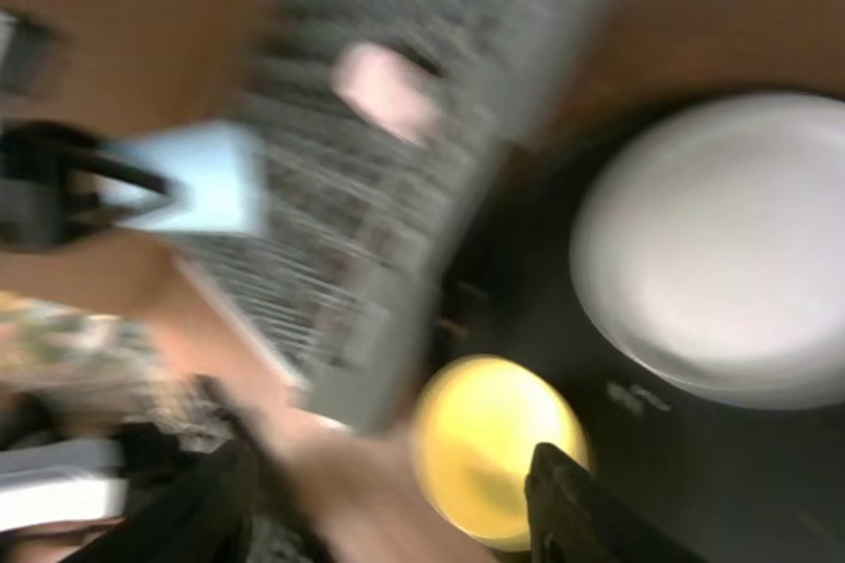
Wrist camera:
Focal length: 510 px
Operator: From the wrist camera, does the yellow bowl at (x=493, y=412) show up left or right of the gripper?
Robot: right
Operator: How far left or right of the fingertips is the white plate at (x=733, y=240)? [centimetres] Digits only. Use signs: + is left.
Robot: -22.4
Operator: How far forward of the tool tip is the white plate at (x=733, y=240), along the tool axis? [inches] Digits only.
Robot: 9.4
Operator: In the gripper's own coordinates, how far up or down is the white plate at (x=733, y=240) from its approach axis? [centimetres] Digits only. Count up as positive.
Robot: -4.1
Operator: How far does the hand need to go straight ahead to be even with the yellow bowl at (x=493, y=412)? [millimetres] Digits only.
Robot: 247
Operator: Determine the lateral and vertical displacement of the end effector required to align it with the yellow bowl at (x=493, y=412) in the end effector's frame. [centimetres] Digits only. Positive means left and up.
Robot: (-8.2, -18.8)
